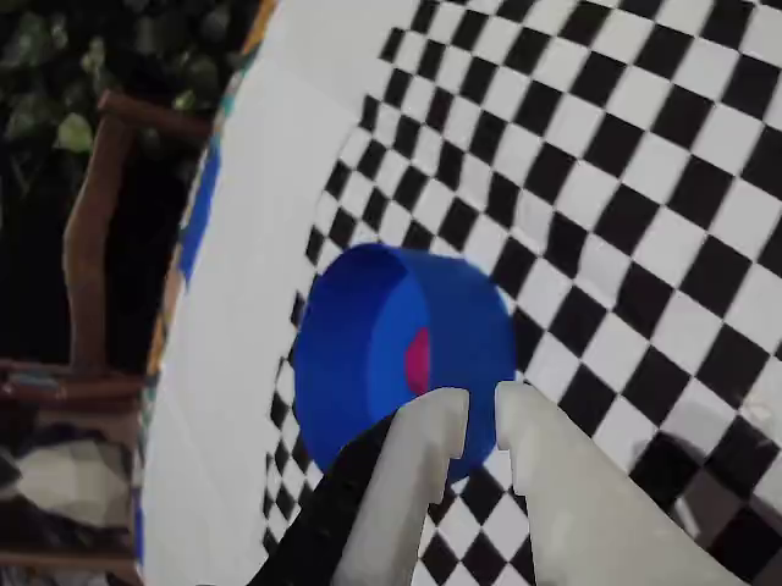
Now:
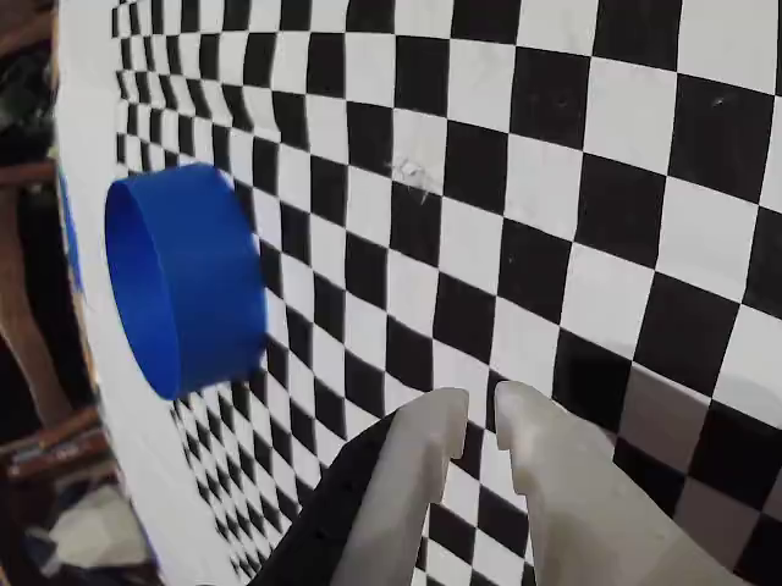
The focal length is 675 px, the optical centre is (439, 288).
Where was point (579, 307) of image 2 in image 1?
out of view
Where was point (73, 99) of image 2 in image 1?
[274, 83]
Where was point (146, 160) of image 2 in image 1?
[378, 208]
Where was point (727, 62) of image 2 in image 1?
out of view
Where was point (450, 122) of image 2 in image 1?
out of view
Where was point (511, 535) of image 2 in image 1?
out of view
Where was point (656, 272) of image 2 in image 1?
out of view
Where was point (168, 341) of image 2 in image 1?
[342, 413]
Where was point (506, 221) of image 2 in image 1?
out of view
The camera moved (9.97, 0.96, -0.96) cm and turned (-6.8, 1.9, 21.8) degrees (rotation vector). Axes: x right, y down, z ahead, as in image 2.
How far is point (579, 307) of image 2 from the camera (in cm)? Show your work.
Same point in image 1: out of view, so can't triangulate
Estimated depth: about 14.4 cm
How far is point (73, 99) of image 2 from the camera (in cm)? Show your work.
Same point in image 1: (274, 83)
Lens distortion: too large to triangulate
Estimated depth: about 42.5 cm
